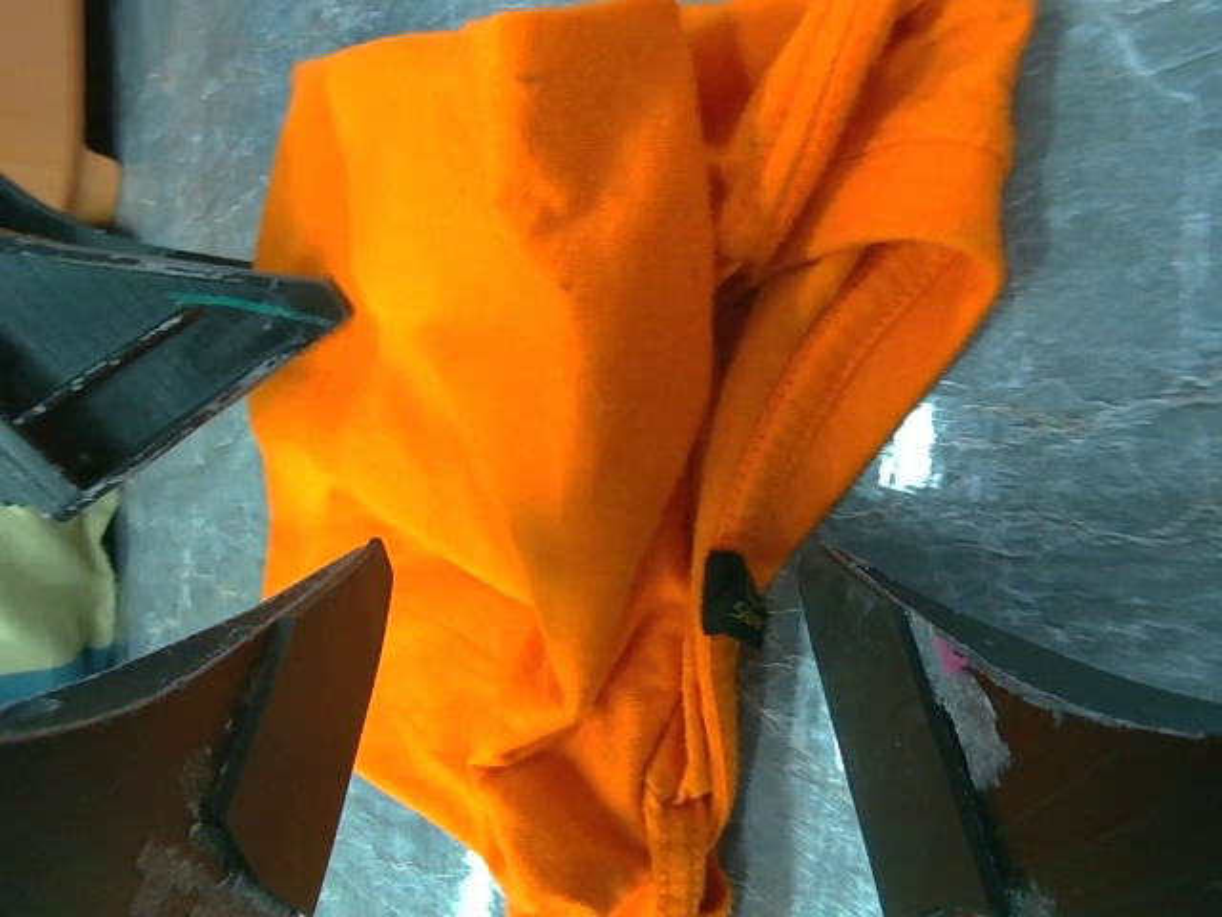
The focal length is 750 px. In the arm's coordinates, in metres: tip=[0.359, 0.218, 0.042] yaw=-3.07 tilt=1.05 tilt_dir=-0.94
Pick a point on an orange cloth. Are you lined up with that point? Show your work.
Orange cloth: at (659, 253)
Going straight down, the gripper lands at: (598, 564)
Error right in the image ≈ 0.018 m
Error up in the image ≈ 0.058 m
Image right, in the arm's axes = (cos(yaw), sin(yaw)) = (cos(-3.07), sin(-3.07)) = (-0.997, -0.072)
Image up, in the arm's axes = (-sin(yaw), cos(yaw)) = (0.072, -0.997)
Move = error right × image right + error up × image up = 0.018 × (-0.997, -0.072) + 0.058 × (0.072, -0.997) = (-0.014, -0.059) m
Goal = tip + move = (0.359, 0.218) + (-0.014, -0.059) = (0.345, 0.159) m
Length of the move = √((-0.014)² + (-0.059)²) = 0.061 m
Lined up (within 0.02 m)? 0.061 ≥ 0.02, so no
